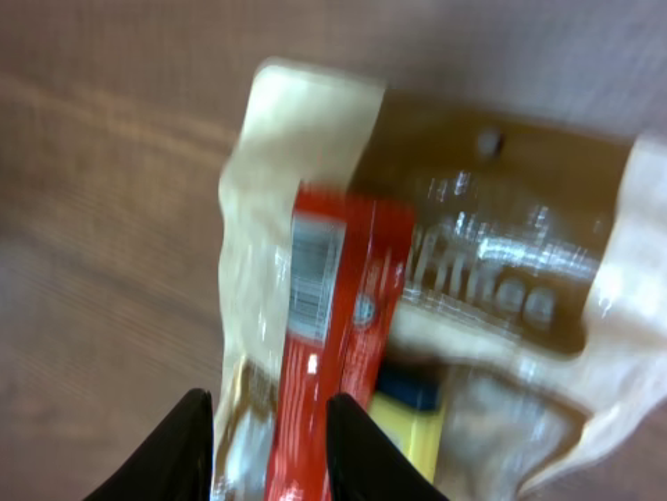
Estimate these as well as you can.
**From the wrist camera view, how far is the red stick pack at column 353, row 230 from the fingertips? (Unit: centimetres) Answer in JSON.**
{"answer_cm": 5.1}

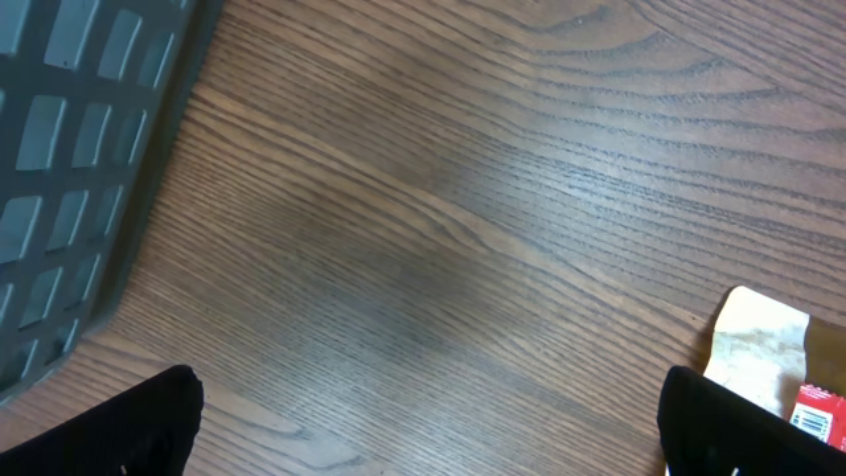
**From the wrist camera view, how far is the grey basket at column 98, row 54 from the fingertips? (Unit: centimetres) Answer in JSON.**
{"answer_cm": 16.3}

